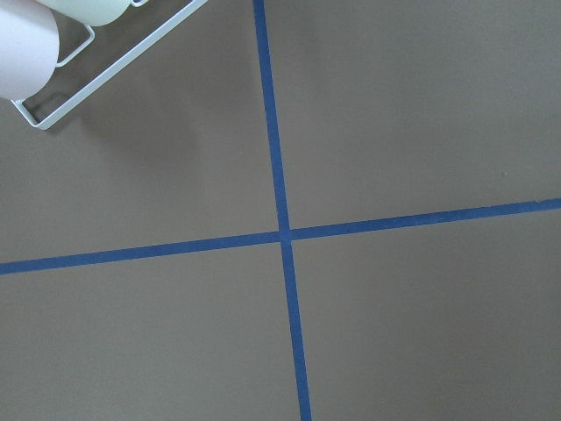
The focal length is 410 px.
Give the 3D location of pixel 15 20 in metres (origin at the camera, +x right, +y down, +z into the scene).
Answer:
(-0.159, -0.115, 0.242)

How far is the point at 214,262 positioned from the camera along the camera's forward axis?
36.7cm

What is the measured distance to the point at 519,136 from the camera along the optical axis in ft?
1.212

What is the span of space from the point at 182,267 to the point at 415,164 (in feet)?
0.753

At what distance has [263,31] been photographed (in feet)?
1.196

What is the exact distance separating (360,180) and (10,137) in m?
0.316

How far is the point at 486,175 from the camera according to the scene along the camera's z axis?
36.9 centimetres

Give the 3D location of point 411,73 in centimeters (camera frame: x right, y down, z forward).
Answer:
(11.8, -12.6, 36.7)

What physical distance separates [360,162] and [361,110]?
0.152ft

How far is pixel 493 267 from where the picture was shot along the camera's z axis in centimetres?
37.0

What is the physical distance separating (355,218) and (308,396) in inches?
6.54

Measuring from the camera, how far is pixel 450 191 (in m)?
0.369

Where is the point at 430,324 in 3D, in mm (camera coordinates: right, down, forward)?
(136, 102, 370)

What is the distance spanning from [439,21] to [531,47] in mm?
88

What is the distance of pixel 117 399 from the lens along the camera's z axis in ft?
1.205

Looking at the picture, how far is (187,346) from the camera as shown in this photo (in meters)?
0.368

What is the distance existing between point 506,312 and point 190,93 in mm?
348

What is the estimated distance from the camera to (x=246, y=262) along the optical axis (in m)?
0.367
